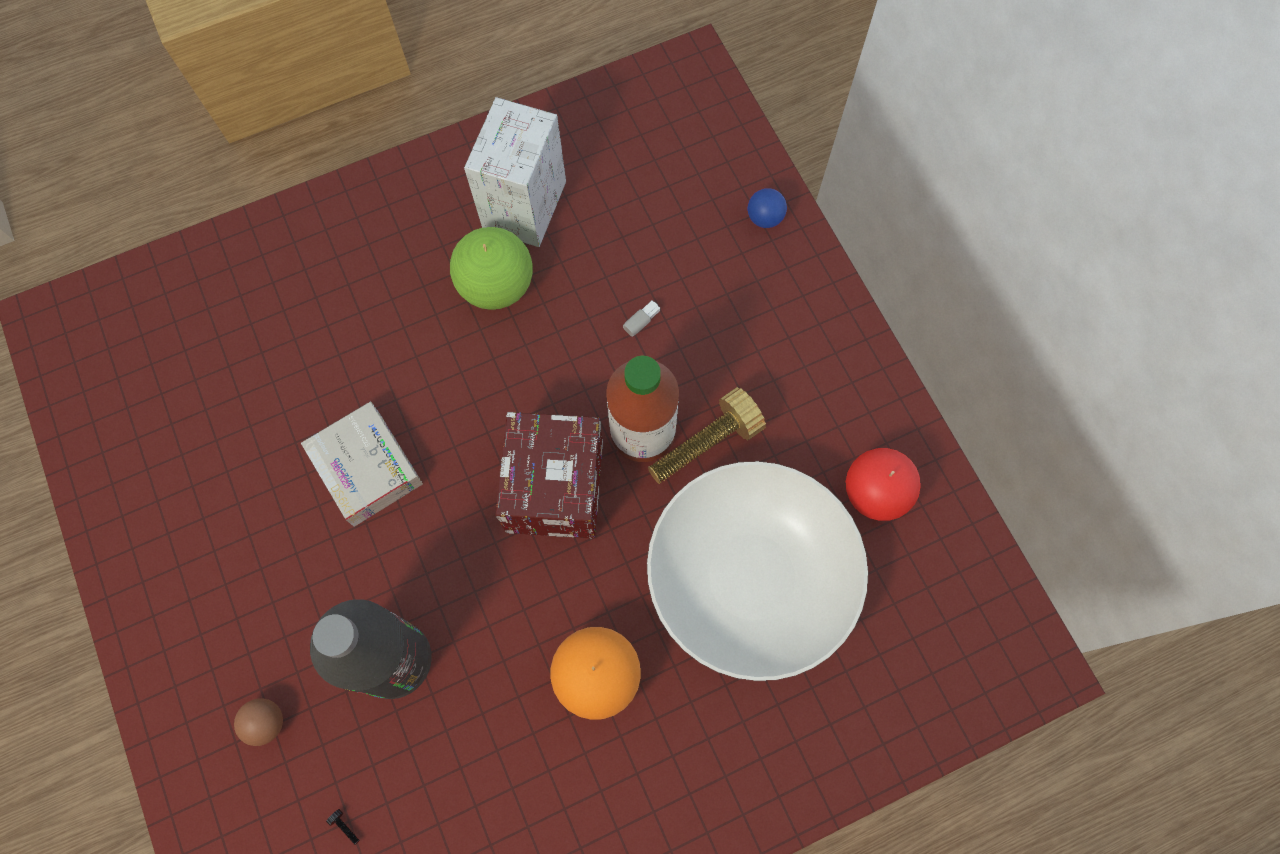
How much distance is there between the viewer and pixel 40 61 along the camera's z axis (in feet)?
6.670

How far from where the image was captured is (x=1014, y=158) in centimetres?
112.8

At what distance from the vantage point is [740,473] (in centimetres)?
93.5

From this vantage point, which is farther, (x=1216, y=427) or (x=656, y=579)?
(x=1216, y=427)

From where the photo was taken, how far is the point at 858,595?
35.20 inches

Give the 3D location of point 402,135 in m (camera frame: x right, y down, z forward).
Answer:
(-0.461, -0.566, 1.976)

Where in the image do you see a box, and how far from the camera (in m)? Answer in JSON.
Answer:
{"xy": [361, 464], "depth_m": 0.949}

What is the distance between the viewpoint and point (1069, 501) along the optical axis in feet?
4.364

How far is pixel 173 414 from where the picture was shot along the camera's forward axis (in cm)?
99.6

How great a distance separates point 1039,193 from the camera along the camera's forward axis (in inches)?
43.77

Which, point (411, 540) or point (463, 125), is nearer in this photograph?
point (411, 540)

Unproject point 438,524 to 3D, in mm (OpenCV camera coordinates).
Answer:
(-190, 92, 961)

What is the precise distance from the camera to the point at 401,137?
1974mm

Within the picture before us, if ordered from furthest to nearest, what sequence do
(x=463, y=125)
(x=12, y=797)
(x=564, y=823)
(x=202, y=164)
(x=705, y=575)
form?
(x=202, y=164) → (x=12, y=797) → (x=463, y=125) → (x=705, y=575) → (x=564, y=823)

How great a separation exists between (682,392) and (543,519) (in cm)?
20.3

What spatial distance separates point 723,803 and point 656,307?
0.470 m

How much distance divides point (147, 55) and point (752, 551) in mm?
1764

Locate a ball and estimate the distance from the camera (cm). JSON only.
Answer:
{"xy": [258, 722], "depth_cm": 86.8}

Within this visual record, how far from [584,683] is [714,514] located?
203 mm
